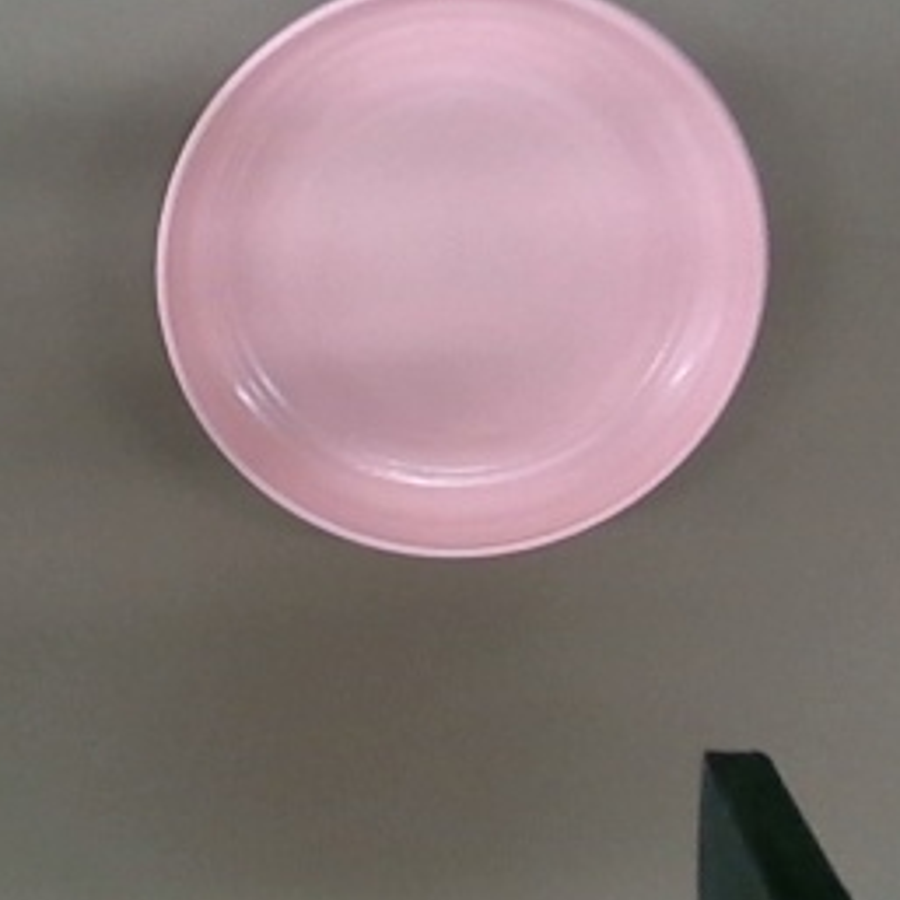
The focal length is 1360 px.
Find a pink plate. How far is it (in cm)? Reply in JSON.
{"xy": [464, 260], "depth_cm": 45.6}
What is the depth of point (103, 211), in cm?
45.5
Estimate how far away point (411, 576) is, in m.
0.495
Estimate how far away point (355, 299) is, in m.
0.458
